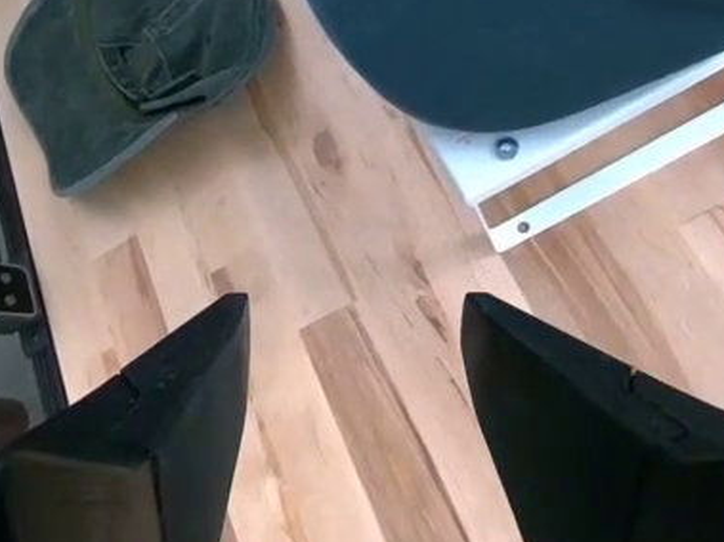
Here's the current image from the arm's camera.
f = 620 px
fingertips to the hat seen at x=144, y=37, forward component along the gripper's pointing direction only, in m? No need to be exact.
The hat seen at x=144, y=37 is 0.40 m ahead.
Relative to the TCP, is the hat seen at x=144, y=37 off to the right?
No.
